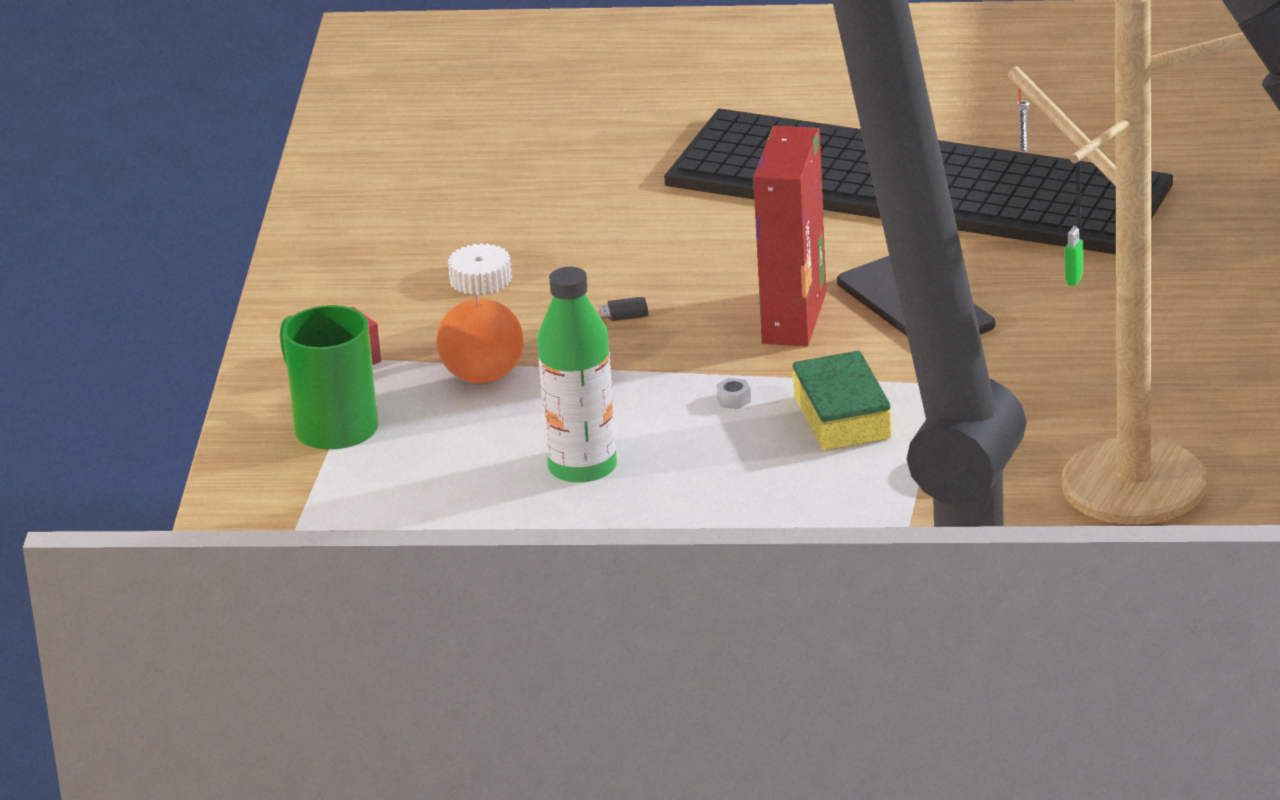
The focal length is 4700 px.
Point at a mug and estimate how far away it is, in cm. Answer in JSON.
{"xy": [330, 376], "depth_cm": 383.4}
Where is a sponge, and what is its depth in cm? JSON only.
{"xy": [842, 400], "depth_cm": 382.6}
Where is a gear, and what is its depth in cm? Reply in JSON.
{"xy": [479, 269], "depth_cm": 406.8}
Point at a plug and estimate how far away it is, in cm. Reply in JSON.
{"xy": [624, 309], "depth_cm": 401.5}
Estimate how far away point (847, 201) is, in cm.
414.6
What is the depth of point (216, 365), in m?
5.41
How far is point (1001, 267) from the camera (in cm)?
405.9
